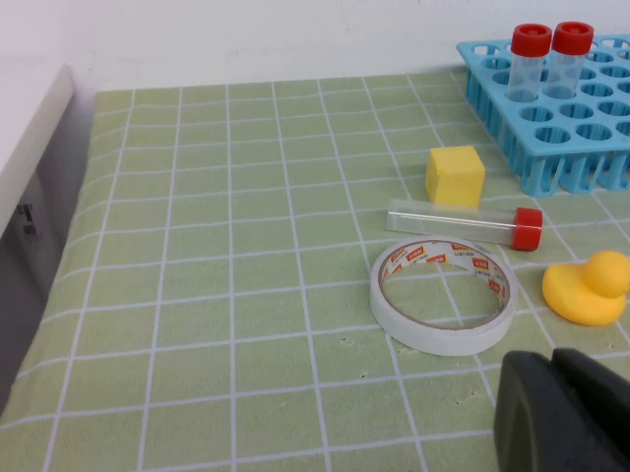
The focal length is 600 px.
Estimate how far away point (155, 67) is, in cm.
63.8
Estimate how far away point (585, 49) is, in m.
0.472
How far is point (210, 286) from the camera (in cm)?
41.1
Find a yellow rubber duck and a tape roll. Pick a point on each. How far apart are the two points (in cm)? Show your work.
Yellow rubber duck: at (587, 292), depth ≈ 37.1 cm
Tape roll: at (427, 338), depth ≈ 35.6 cm
Gap across the image ≈ 10.4 cm
Depth gap = 37.1 - 35.6 = 1.5 cm
Distance = sqrt(gap across the image^2 + depth gap^2) = sqrt(10.4^2 + 1.5^2) = 10.5 cm
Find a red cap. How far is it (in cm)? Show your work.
Pixel: (530, 38)
Edges: (512, 40), (550, 40)
Apparent size = 550 - 512 = 38 px
Actual size ≈ 2.8 cm
Depth = focal length * actual size / apparent size = 600 * 2.8 / 38 = 44.2 cm
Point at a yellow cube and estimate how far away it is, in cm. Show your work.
Pixel: (456, 171)
Edges: (426, 172), (484, 177)
Apparent size = sqrt((484 - 426)^2 + (177 - 172)^2) = 58 px
Actual size ≈ 4.6 cm
Depth = focal length * actual size / apparent size = 600 * 4.6 / 58 = 47.6 cm
